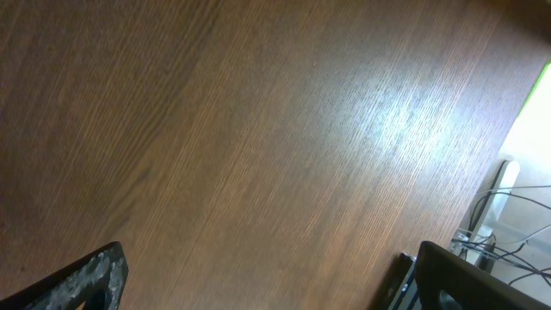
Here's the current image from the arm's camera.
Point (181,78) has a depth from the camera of 270 millimetres.
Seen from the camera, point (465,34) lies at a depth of 322 millimetres.
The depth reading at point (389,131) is 323 millimetres.
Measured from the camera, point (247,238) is 309 millimetres away.
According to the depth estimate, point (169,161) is 280 millimetres from the camera.
